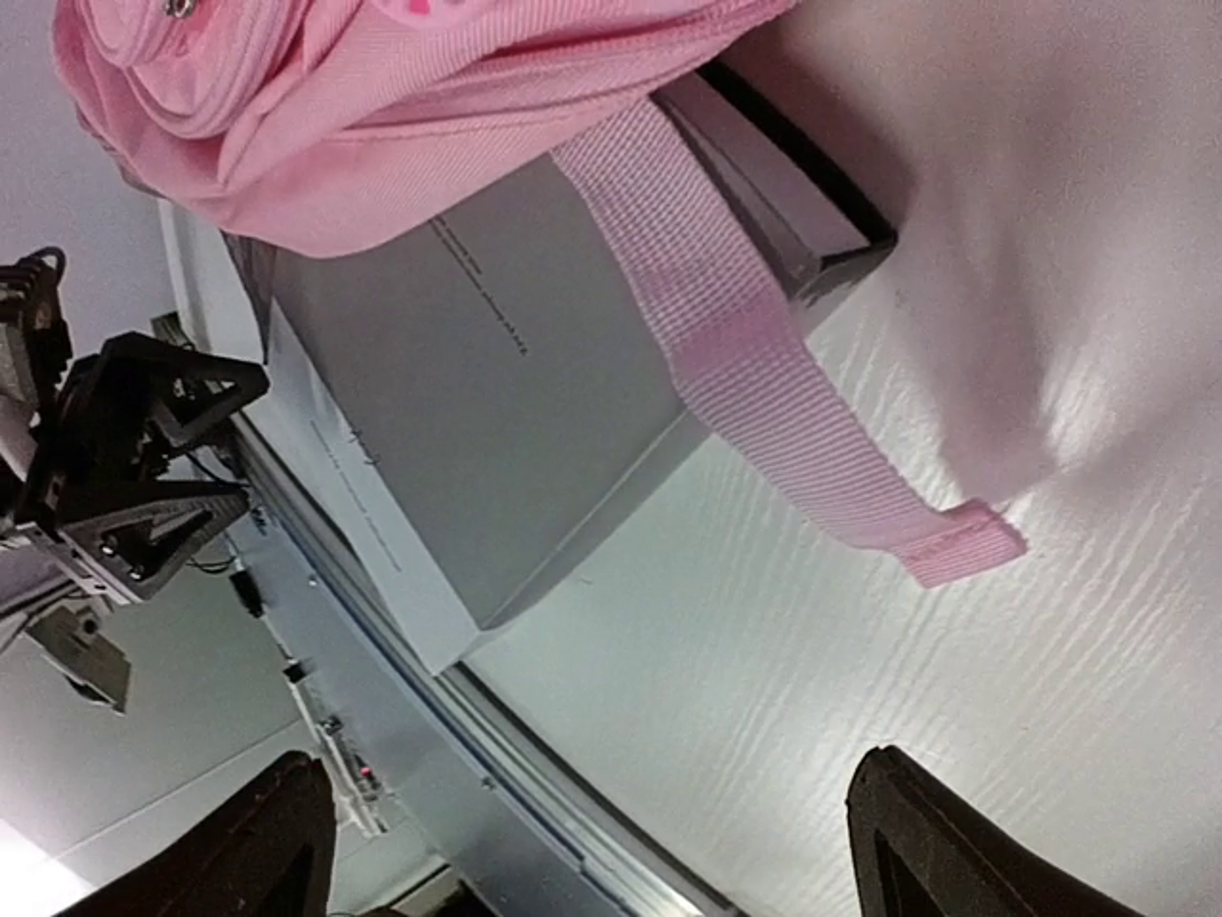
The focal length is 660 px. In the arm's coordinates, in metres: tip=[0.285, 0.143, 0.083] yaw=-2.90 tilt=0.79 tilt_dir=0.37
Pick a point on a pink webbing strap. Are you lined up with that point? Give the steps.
Pink webbing strap: at (762, 363)
Going straight down, the gripper lands at: (871, 533)
Offset right in the picture ≈ -0.014 m
Offset up in the picture ≈ 0.050 m
Picture right, in the arm's axes = (cos(yaw), sin(yaw)) = (cos(-2.90), sin(-2.90)) = (-0.971, -0.239)
Picture up, in the arm's axes = (-sin(yaw), cos(yaw)) = (0.239, -0.971)
Move = offset right × picture right + offset up × picture up = -0.014 × (-0.971, -0.239) + 0.050 × (0.239, -0.971) = (0.026, -0.045) m
Goal = tip + move = (0.285, 0.143) + (0.026, -0.045) = (0.311, 0.098) m
Length of the move = √(0.026² + (-0.045)²) = 0.052 m
Lined up (within 0.02 m)? 0.052 ≥ 0.02, so no
